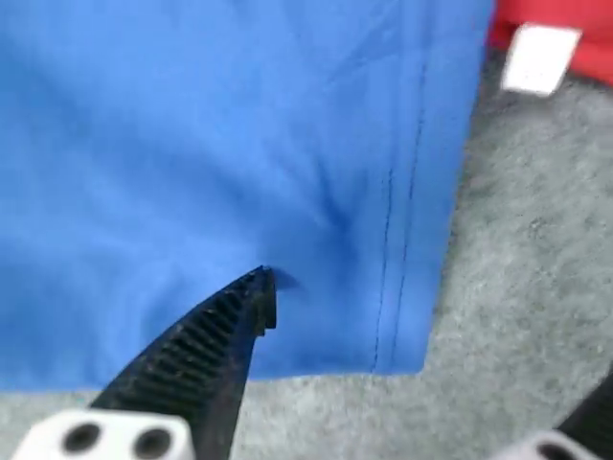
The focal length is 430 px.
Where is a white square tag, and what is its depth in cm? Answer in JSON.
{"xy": [542, 57], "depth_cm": 11.1}
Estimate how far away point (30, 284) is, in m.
0.151
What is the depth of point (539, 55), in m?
0.111
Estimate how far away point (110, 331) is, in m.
0.156
